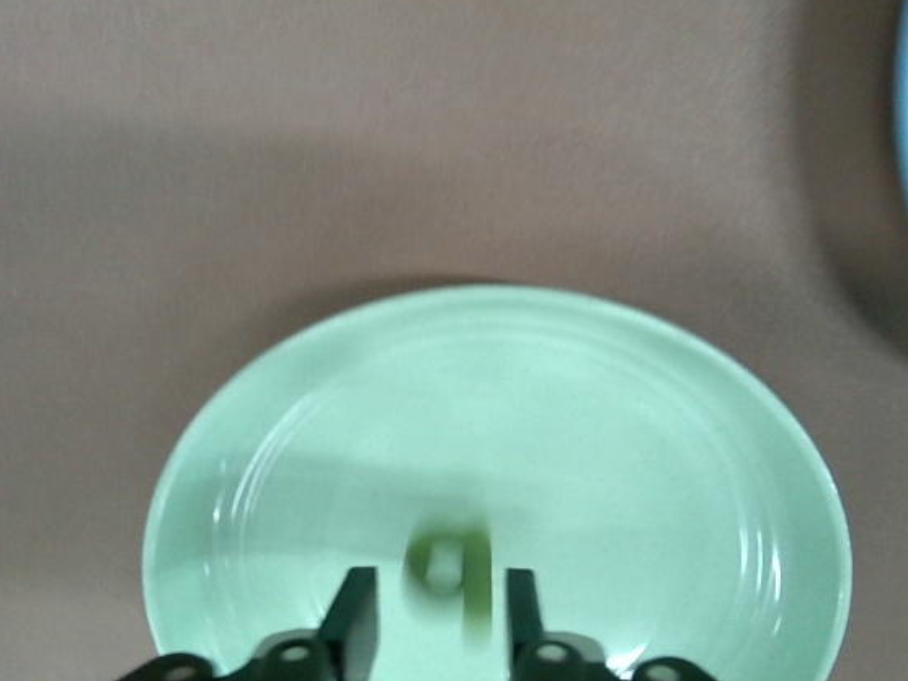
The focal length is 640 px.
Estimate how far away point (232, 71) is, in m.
0.15
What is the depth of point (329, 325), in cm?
14.4
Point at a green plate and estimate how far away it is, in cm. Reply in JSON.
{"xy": [562, 435], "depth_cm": 18.0}
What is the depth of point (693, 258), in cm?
16.6
